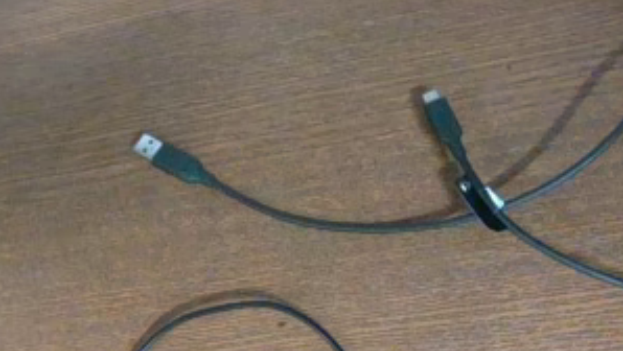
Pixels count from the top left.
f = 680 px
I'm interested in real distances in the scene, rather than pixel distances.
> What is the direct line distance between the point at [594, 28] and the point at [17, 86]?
331 mm
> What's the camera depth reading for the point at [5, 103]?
407 mm
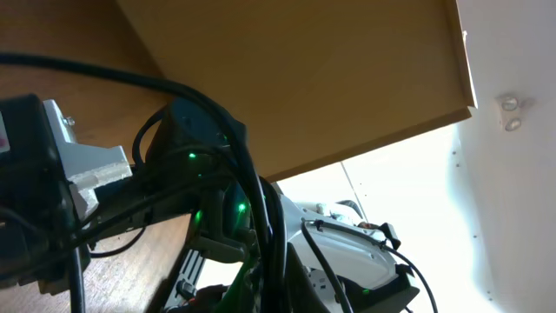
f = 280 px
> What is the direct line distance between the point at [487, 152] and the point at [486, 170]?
187 mm
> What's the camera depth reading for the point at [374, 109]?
816 mm
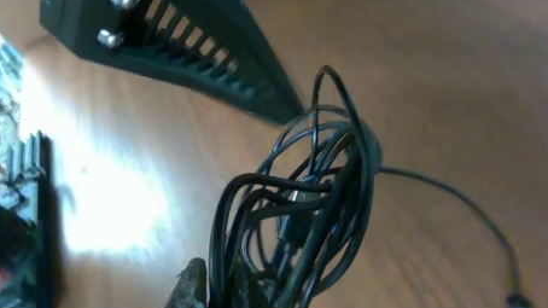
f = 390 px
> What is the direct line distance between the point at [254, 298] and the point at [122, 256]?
382 mm
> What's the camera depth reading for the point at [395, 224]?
355 mm
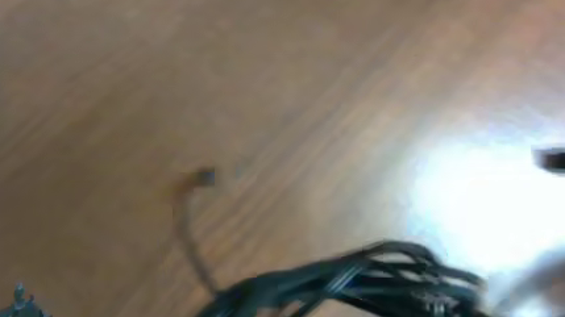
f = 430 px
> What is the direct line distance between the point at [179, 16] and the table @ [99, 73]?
87 mm
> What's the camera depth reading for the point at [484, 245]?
378 mm
